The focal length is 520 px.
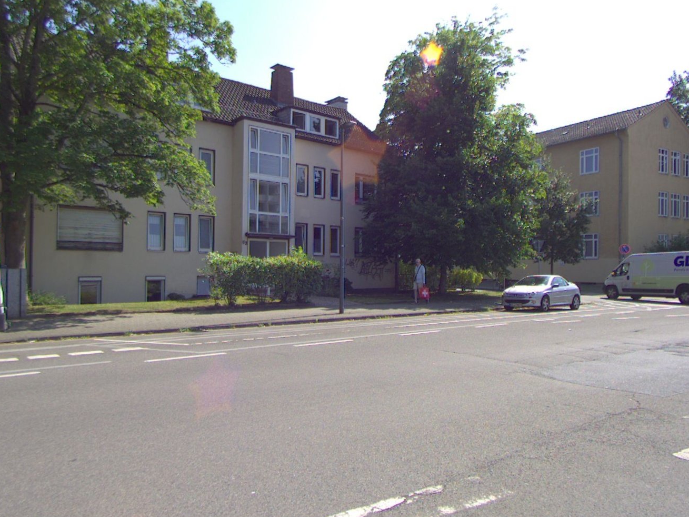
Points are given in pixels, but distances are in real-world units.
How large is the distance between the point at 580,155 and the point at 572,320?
122 feet

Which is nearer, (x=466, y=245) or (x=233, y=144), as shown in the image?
(x=233, y=144)

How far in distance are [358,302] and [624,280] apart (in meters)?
17.8

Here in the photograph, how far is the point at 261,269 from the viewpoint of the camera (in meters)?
17.0

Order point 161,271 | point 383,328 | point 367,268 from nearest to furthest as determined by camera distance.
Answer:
point 383,328
point 161,271
point 367,268

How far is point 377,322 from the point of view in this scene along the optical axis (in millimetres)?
13691

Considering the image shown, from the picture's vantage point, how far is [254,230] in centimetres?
2239

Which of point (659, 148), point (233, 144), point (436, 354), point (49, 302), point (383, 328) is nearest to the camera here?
point (436, 354)

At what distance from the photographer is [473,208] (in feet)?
74.7

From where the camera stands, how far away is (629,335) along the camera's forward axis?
38.8ft

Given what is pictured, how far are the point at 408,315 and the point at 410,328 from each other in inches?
149

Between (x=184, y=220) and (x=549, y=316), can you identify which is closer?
(x=549, y=316)

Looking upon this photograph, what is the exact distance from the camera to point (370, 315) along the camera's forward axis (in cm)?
1614

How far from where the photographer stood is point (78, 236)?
1882cm

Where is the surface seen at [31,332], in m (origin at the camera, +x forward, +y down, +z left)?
(9.97, 1.43, 6.28)

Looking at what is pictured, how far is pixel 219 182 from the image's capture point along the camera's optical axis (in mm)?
22750

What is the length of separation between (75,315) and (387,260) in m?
19.8

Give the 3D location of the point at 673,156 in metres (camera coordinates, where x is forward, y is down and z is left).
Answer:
(48.40, -8.74, -29.22)

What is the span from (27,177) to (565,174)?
39074 millimetres

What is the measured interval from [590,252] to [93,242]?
1620 inches

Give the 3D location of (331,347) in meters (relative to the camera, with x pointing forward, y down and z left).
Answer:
(9.35, 1.53, 0.25)

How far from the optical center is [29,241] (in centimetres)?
1763

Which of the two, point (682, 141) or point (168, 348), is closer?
point (168, 348)
